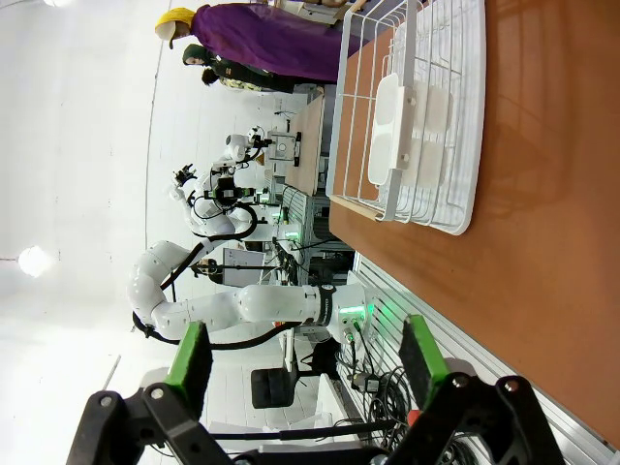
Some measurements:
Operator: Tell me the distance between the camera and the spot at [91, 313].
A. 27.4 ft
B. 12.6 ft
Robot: B
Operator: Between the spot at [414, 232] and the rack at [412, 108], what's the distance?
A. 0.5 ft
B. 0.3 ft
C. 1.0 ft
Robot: C
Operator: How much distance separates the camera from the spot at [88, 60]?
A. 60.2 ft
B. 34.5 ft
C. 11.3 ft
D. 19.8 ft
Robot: C
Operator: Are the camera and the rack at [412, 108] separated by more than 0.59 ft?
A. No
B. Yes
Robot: B
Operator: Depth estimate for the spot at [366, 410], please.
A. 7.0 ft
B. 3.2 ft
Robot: B
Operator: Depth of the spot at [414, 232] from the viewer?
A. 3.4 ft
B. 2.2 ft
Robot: B
